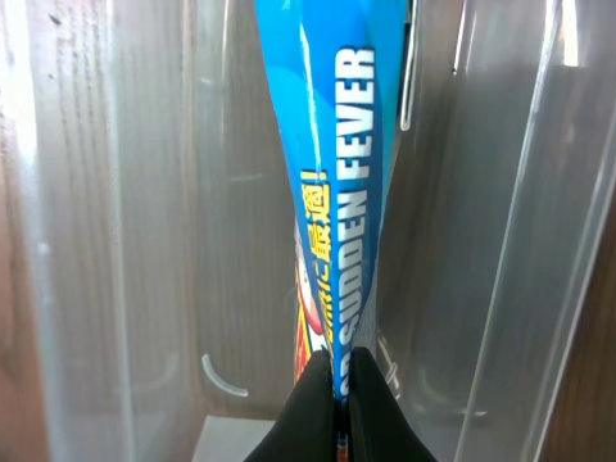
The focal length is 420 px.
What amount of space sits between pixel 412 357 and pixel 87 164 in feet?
0.597

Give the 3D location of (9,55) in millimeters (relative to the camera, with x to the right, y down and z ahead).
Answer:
(-122, -72, 179)

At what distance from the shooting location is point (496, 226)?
7.80 inches

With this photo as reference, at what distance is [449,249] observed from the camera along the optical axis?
201 mm

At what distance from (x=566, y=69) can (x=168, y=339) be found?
0.748ft

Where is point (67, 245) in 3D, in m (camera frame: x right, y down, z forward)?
(-0.111, 0.007, 0.200)

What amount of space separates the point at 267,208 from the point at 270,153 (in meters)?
0.025

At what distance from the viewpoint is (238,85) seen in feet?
0.594

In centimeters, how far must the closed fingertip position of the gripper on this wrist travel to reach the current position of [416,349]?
13.4

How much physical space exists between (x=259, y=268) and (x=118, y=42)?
0.373 feet

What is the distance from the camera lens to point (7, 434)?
228mm

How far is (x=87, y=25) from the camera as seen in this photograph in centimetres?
17.5

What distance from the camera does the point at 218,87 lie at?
7.14 inches

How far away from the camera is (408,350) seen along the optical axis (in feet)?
0.709

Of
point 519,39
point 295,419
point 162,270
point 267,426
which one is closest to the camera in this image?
point 295,419

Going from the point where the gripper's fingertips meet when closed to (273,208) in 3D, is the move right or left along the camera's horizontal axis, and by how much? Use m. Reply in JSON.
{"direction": "left", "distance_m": 0.023}

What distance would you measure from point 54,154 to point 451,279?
0.192m

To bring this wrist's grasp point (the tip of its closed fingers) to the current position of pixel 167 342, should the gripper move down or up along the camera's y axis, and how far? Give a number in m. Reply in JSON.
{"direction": "down", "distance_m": 0.021}

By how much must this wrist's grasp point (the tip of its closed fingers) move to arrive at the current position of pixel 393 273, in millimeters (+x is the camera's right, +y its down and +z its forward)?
(35, -13, 110)

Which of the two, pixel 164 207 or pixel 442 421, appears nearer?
pixel 164 207

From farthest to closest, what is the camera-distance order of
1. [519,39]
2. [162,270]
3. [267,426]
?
1. [267,426]
2. [162,270]
3. [519,39]

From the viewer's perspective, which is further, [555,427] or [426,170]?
[555,427]

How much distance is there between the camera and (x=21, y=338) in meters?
0.213

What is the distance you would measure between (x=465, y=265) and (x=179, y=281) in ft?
0.461

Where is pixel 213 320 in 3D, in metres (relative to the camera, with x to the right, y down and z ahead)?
(-0.046, 0.044, 0.211)

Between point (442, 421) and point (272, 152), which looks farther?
point (442, 421)

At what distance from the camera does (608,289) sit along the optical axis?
207 millimetres
